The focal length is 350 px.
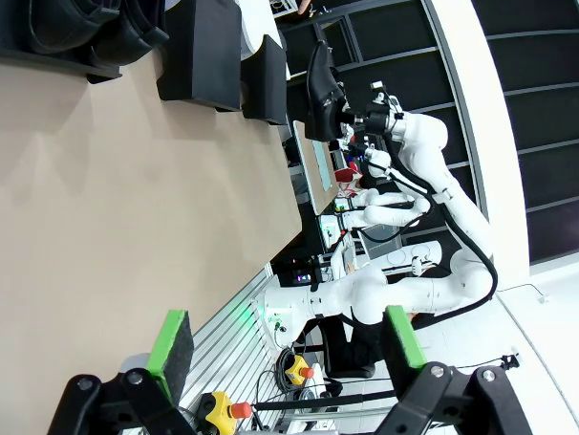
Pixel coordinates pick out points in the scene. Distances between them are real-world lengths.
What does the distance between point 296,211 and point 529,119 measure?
4.02m

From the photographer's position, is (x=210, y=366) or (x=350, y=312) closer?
(x=210, y=366)

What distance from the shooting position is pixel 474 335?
10.884 ft

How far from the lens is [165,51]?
0.53 m

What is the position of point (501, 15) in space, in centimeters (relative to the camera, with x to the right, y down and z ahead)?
(270.5, -258.1, 330.0)

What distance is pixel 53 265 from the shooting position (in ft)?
0.96

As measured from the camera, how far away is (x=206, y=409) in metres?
0.63

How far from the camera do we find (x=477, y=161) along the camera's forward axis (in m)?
3.95

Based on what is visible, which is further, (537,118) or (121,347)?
(537,118)

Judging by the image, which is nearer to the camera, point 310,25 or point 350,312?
point 350,312

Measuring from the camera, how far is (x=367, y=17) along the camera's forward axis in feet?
13.48

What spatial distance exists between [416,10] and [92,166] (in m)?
4.82

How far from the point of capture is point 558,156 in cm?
352.4

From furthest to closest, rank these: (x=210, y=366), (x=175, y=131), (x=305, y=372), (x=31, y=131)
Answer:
(x=305, y=372)
(x=210, y=366)
(x=175, y=131)
(x=31, y=131)

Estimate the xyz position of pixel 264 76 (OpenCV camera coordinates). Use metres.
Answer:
(-0.068, -0.379, 0.882)

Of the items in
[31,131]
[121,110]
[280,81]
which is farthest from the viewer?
[280,81]

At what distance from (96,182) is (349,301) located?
82.6 cm

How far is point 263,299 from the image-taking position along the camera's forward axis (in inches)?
42.64

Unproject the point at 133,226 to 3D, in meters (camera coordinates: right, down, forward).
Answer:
(-0.208, 0.011, 0.431)

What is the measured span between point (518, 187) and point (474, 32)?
6.800 ft

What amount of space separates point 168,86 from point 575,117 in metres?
4.96

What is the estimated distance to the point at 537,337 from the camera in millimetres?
2793

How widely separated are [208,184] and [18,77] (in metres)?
0.42
